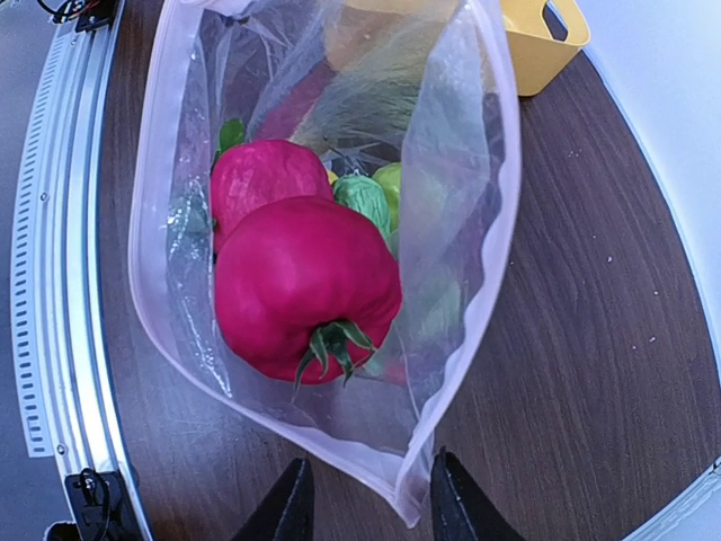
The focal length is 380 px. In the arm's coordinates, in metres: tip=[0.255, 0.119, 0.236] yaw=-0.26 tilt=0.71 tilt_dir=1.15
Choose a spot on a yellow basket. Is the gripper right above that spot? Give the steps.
Yellow basket: at (539, 55)
Going straight down, the gripper lands at: (334, 409)
Offset right in the picture ≈ 0.204 m
Offset up in the picture ≈ 0.337 m
Picture right, in the arm's axes = (cos(yaw), sin(yaw)) = (cos(-0.26), sin(-0.26)) = (0.966, -0.257)
Picture up, in the arm's axes = (-sin(yaw), cos(yaw)) = (0.257, 0.966)
Move = offset right × picture right + offset up × picture up = 0.204 × (0.966, -0.257) + 0.337 × (0.257, 0.966) = (0.284, 0.273) m
Goal = tip + move = (0.255, 0.119) + (0.284, 0.273) = (0.539, 0.392) m
Length of the move = √(0.284² + 0.273²) = 0.394 m
Lined up (within 0.02 m)? 0.394 ≥ 0.02, so no
